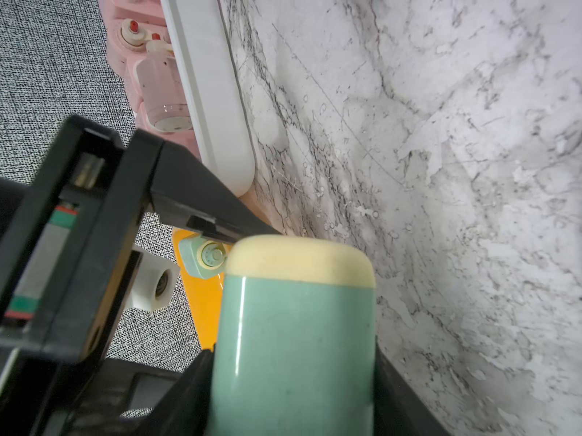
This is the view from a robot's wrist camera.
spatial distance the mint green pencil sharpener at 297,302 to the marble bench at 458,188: 4.8 in
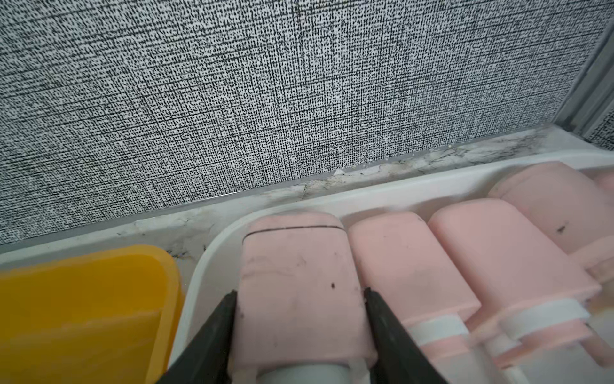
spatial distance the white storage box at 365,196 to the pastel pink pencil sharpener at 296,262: 4.4 in
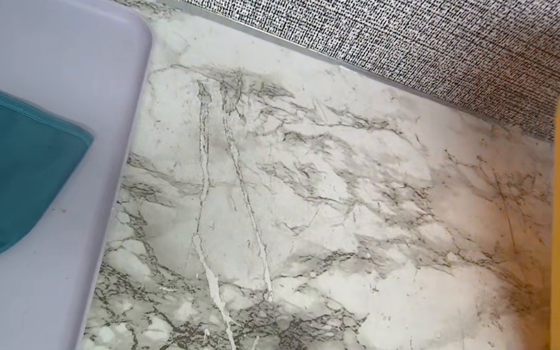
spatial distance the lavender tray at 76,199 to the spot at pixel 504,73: 21.1 in
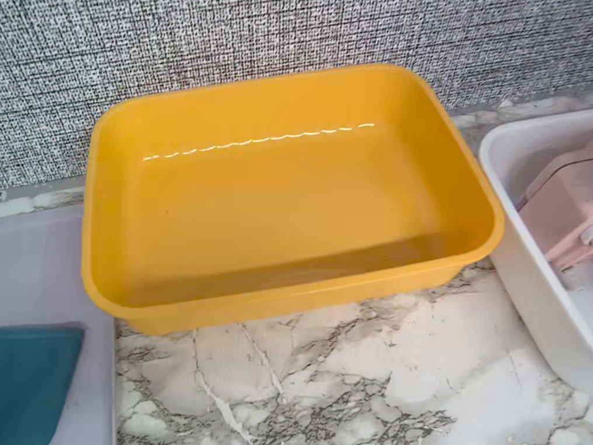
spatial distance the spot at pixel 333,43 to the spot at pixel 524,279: 12.4 in
